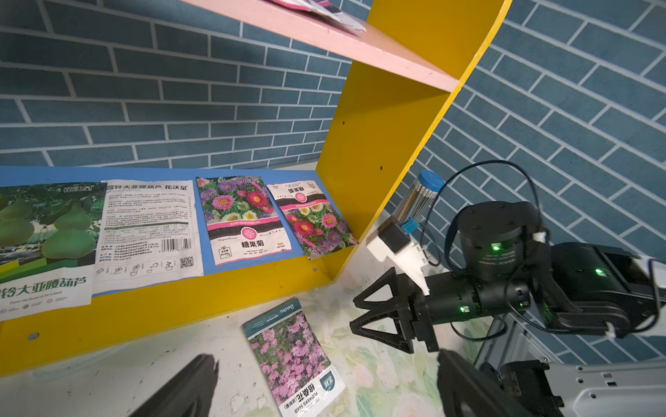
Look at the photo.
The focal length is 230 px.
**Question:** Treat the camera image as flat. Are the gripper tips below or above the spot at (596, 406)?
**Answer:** above

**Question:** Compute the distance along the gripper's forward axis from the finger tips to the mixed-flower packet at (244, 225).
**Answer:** approximately 262 mm

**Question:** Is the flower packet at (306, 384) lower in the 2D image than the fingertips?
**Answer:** yes

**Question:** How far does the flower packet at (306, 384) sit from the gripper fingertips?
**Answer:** approximately 349 mm

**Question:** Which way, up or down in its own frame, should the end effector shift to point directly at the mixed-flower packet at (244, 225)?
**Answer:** down

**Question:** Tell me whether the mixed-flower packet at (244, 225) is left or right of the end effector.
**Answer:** left

